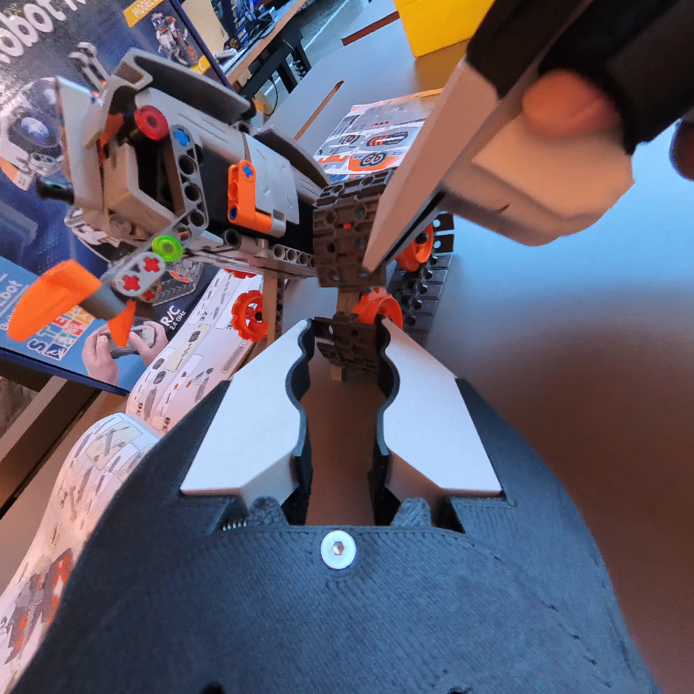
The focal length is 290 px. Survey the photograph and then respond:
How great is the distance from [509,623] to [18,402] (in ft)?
12.793

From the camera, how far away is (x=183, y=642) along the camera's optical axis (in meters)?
0.041

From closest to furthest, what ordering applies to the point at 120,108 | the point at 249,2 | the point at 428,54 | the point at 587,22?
the point at 587,22 < the point at 120,108 < the point at 428,54 < the point at 249,2

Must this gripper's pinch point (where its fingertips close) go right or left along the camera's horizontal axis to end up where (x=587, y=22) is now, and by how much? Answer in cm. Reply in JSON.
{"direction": "right", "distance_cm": 5.7}

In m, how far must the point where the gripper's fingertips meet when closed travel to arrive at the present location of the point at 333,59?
0.682

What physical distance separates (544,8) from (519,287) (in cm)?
11.5

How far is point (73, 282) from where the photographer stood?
76 millimetres

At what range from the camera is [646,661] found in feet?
0.279

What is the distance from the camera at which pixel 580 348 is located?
132 millimetres

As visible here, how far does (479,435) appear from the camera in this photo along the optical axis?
0.075 metres

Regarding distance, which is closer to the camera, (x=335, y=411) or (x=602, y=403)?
(x=602, y=403)

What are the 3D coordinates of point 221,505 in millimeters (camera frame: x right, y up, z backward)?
(-26, -33, -61)

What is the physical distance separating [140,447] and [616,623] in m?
0.275

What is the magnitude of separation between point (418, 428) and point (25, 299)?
11.8 centimetres

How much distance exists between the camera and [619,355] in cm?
12.4

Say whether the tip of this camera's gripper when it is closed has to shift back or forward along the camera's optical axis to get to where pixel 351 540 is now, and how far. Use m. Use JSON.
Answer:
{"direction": "back", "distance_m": 0.101}

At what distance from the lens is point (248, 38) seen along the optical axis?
5.444 ft

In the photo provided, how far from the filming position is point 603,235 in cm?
15.2

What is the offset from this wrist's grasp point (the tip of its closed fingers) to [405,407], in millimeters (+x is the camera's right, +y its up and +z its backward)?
(17, -32, 69)

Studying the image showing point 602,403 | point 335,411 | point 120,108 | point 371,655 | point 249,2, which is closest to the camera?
point 371,655

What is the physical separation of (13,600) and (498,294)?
41.5cm

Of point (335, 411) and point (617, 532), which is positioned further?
point (335, 411)

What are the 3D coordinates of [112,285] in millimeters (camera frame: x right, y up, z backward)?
(-69, 18, -86)

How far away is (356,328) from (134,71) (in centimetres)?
11.1

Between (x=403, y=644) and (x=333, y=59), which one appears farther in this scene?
(x=333, y=59)

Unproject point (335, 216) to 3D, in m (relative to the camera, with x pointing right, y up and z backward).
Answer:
(-0.005, 0.058, -0.130)

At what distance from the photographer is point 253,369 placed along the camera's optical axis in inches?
3.89
